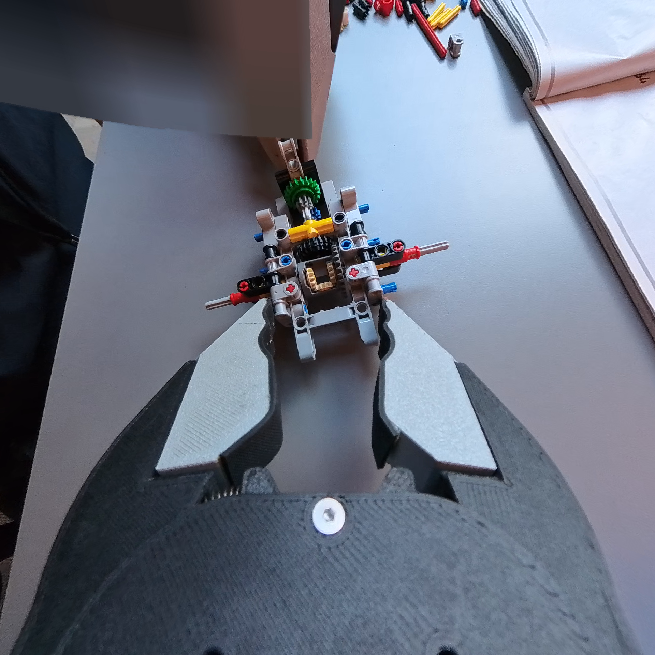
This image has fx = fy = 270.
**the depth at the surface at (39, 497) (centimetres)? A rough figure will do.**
Somewhere near 15 cm.

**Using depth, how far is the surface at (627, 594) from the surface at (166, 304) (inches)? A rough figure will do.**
I'd say 11 in.

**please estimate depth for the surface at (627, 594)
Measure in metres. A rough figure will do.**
Depth: 0.12 m.

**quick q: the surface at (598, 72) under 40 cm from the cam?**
Yes

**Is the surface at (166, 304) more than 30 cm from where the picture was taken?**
No

